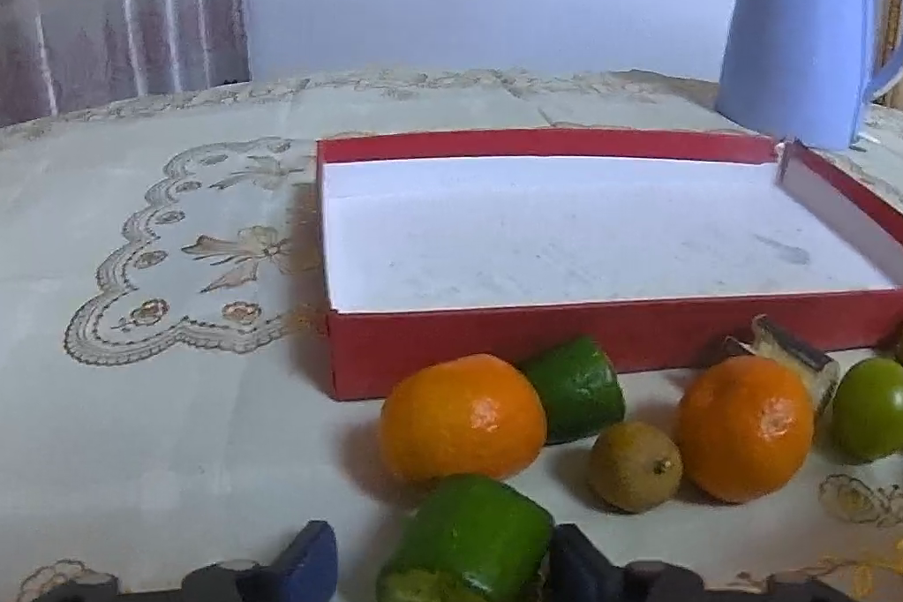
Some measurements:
How wide should I open the fingers to get around the small brown fruit? [inches] Round it. Format: JSON
=> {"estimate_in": 1}
Tell me which of the small brown fruit and the red tray is more distant from the lens. Format: JSON
=> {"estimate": "red tray"}
